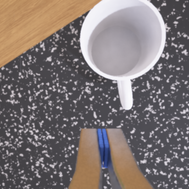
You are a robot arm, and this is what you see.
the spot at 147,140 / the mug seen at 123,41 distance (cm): 15.0
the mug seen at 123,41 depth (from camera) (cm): 24.9
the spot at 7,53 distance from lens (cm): 100.1
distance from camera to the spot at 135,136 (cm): 26.8
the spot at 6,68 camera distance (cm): 26.8
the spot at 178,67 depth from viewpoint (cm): 25.2
